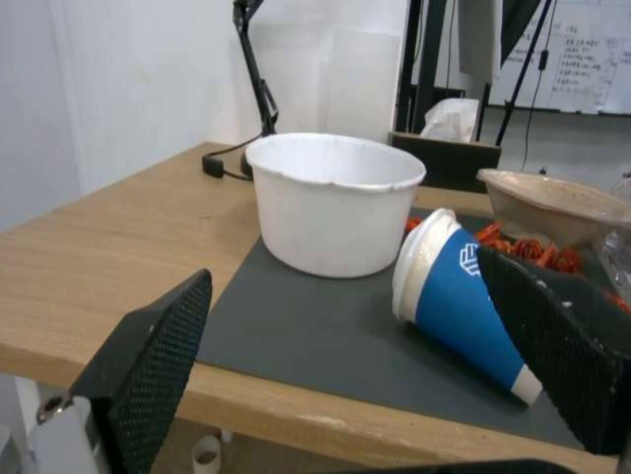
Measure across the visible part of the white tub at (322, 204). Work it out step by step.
Physical size: about 18.0 cm
Endpoints: (255, 194), (408, 217)
Size in the image = sqrt((408 - 255)^2 + (217 - 194)^2) = 155 px
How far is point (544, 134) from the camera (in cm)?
252.5
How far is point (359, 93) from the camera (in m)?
0.726
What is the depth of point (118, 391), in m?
0.066
